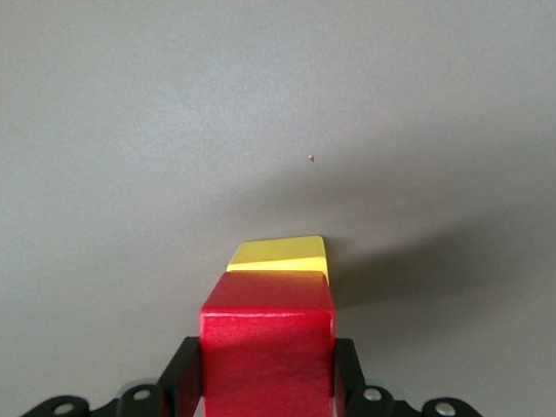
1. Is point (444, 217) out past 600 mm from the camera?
no
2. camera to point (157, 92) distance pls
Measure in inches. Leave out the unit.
9.1
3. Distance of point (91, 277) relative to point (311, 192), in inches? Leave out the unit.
5.8
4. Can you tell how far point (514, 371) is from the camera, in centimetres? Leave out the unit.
24.8
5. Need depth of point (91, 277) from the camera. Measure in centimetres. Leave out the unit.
25.3
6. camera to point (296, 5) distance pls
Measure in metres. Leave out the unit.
0.219
